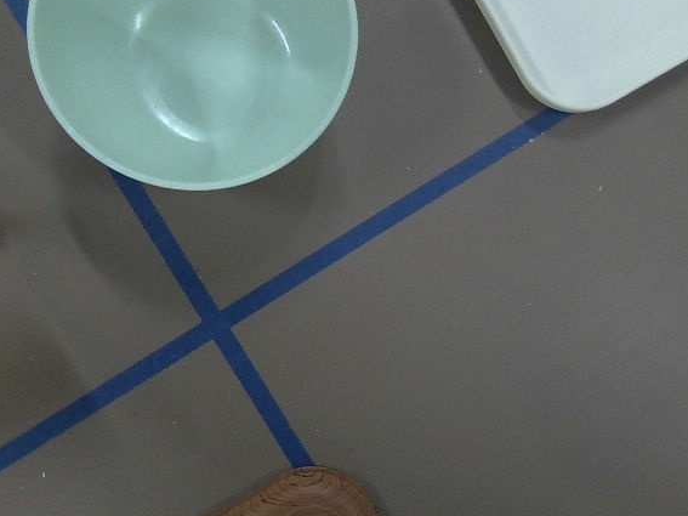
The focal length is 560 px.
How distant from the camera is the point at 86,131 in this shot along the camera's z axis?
227mm

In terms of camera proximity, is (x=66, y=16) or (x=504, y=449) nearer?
(x=66, y=16)

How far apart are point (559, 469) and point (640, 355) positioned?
0.074 meters

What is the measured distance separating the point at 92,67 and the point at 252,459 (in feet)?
0.654

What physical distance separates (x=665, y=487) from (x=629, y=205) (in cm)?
15.0

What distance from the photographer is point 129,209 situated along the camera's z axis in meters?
0.277

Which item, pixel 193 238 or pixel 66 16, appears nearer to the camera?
pixel 66 16

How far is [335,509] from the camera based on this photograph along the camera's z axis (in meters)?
0.270

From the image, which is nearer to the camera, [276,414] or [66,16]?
[66,16]

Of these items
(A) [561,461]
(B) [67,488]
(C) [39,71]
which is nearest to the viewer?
(C) [39,71]

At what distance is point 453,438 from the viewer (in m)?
0.290

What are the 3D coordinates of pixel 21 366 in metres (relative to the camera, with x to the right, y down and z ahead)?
(-0.157, 0.053, 0.269)

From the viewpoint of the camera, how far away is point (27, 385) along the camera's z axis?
0.883 feet

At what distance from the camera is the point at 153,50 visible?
26.8 centimetres

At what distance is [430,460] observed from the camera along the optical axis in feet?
0.946

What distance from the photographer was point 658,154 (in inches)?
12.17

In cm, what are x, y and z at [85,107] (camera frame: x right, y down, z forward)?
(-11.0, -6.4, 23.7)

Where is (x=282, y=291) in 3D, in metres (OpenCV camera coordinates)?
(-0.031, 0.017, 0.284)

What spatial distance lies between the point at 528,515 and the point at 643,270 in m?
0.142

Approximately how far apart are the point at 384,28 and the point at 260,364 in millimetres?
185

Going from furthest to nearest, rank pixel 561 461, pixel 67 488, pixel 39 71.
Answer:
pixel 561 461, pixel 67 488, pixel 39 71

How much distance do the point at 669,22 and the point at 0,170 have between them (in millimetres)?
358

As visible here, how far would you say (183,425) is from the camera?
0.276m
